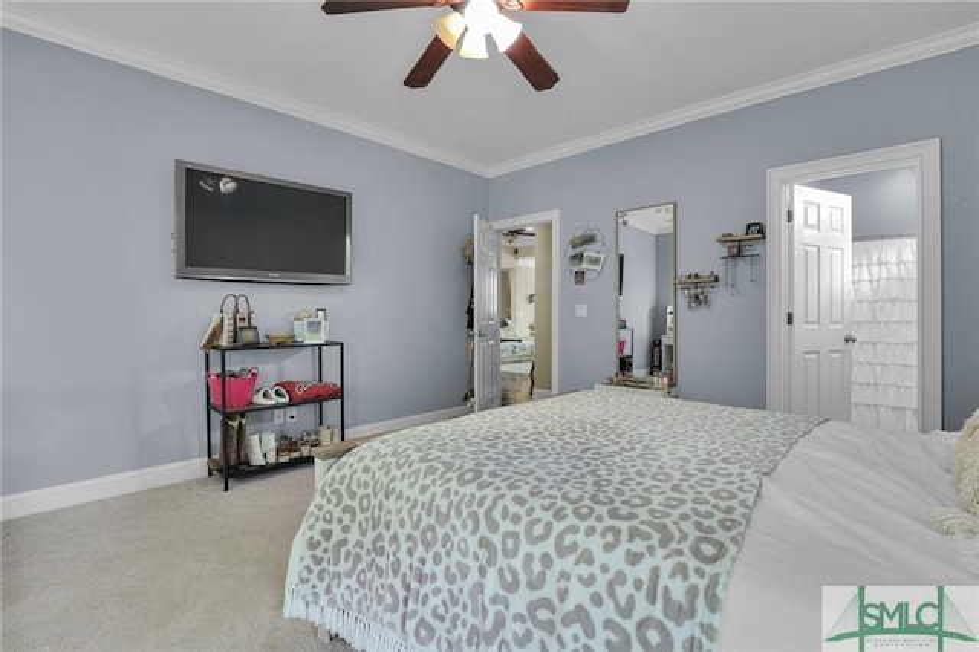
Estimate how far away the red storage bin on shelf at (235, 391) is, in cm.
299.2
